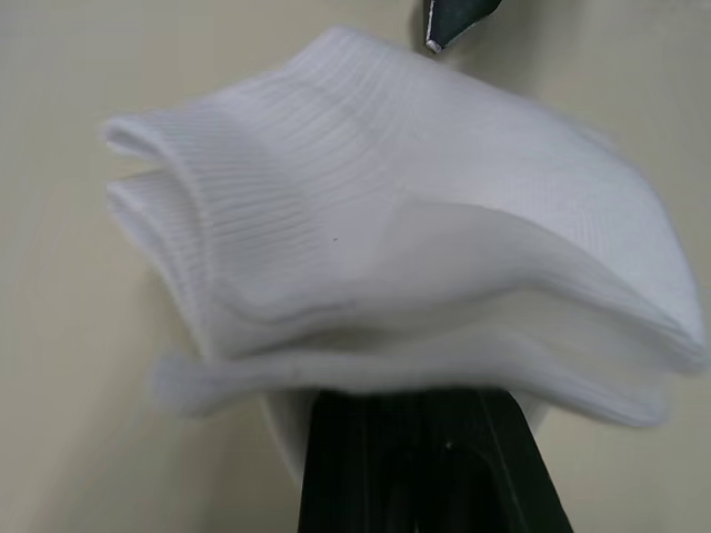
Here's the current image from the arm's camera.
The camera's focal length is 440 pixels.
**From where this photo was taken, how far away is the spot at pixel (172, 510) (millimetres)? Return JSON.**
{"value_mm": 88}

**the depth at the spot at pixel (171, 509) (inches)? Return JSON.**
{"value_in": 3.5}

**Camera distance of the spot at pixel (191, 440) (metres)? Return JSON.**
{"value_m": 0.094}

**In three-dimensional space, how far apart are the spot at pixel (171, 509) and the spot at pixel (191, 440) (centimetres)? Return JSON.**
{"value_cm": 1.3}

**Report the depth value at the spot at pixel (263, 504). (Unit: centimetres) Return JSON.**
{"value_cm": 8.7}

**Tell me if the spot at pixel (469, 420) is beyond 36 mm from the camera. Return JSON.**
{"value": true}

